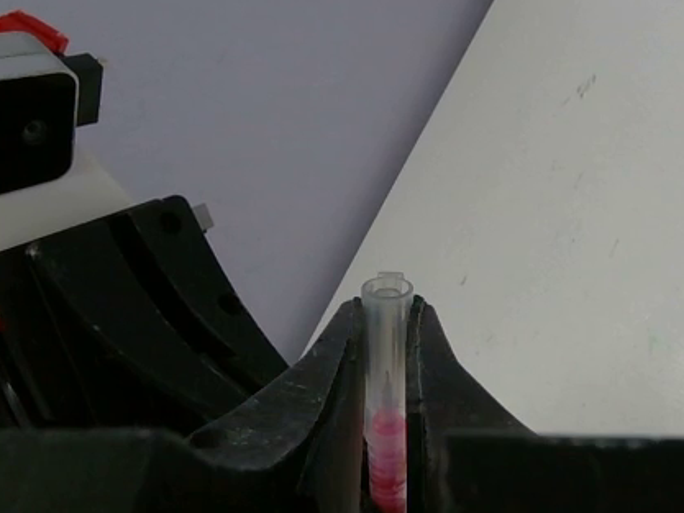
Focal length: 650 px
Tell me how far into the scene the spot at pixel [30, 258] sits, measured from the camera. 18.9 cm.
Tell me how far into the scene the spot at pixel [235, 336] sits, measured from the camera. 19.7 cm.
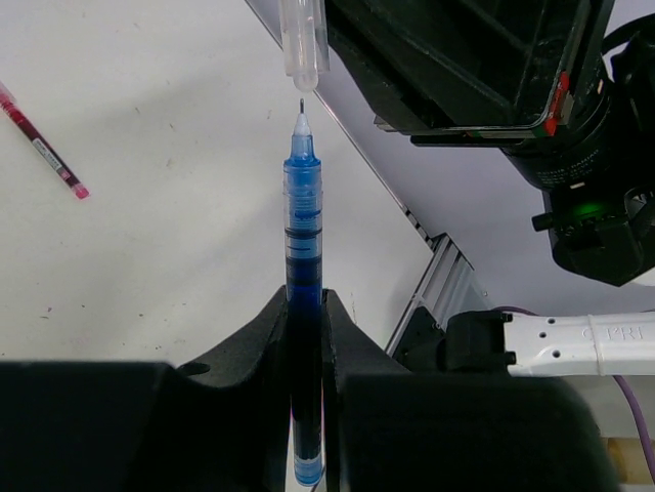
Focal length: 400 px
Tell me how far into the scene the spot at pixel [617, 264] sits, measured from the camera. 22.8 cm.
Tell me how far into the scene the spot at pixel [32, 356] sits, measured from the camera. 28.8 cm.
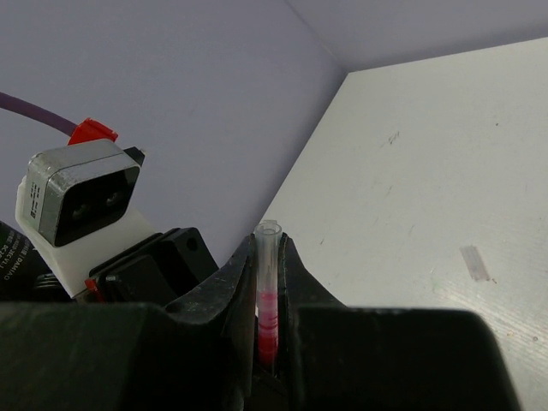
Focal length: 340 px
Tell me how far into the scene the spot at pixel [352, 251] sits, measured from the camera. 52.5 cm.
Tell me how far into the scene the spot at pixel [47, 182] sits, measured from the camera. 13.9 cm.
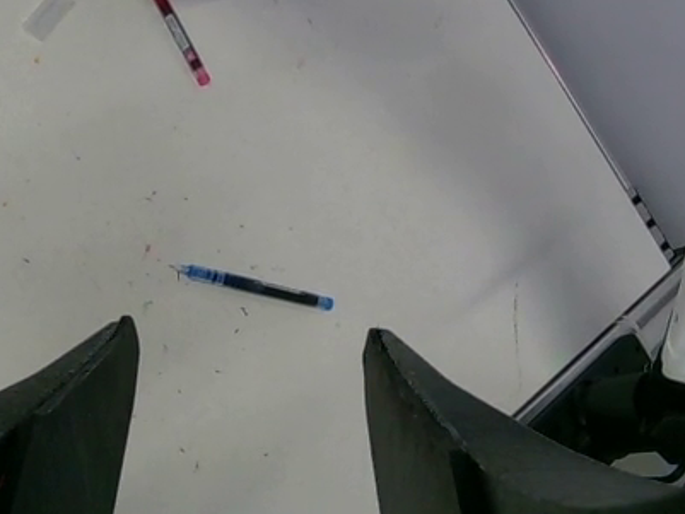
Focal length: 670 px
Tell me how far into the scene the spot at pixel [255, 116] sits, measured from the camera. 51.8 cm.
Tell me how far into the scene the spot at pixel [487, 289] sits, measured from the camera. 58.8 cm.
